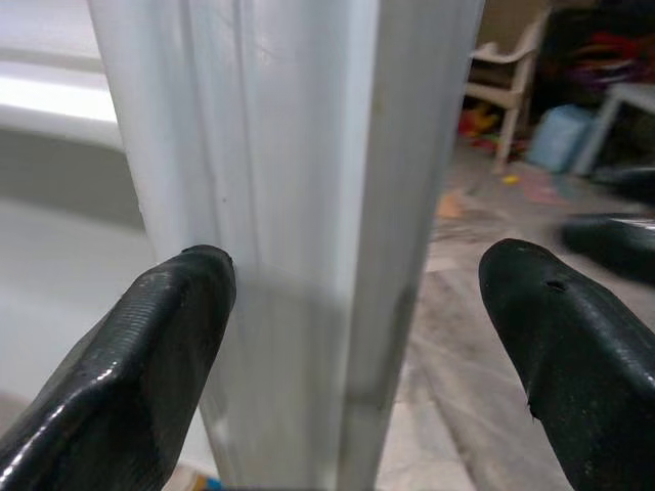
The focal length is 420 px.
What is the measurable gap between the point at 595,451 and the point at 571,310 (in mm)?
21

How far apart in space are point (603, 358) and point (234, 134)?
0.083 meters

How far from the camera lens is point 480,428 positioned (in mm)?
913

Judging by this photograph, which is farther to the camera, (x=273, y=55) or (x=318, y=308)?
(x=318, y=308)

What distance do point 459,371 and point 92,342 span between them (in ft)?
3.242

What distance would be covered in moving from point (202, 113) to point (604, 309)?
86 millimetres

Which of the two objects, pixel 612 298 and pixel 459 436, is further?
pixel 459 436

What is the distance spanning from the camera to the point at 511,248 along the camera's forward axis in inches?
3.81

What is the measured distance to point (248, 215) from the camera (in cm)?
10.6

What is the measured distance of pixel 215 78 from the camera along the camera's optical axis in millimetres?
89

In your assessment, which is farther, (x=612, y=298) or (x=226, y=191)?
(x=226, y=191)

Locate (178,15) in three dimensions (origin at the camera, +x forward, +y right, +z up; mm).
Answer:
(82, -31, 46)

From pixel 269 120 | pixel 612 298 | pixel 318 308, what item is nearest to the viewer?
pixel 612 298

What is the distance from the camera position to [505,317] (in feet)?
0.287

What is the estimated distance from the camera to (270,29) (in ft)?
0.278

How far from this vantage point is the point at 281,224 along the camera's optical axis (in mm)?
109

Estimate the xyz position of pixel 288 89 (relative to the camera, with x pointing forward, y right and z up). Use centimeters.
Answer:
(9.1, -1.0, 3.4)

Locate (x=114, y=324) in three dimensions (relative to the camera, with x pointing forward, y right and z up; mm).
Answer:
(64, -34, -12)

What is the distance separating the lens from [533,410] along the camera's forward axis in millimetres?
77

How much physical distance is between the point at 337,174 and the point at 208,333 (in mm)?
49

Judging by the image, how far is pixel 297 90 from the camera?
9.2cm

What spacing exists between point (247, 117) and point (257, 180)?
0.050 feet

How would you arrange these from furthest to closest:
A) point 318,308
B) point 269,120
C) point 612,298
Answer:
point 318,308, point 269,120, point 612,298
